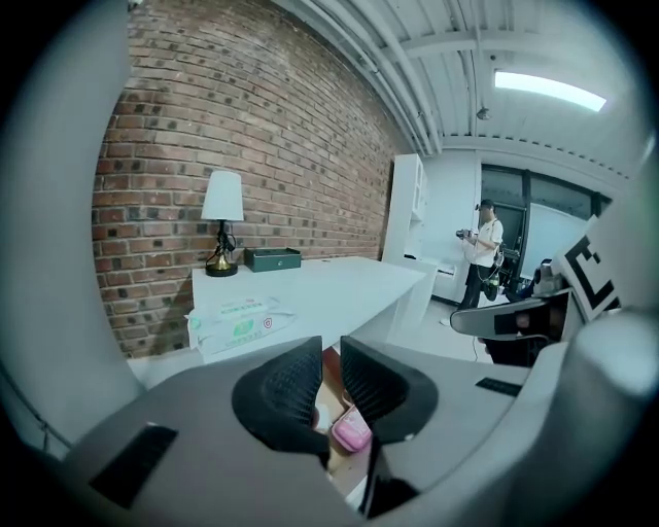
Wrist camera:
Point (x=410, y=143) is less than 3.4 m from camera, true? yes
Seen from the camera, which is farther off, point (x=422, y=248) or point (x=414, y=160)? point (x=422, y=248)
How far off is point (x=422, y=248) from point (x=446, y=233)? approximately 0.51 m
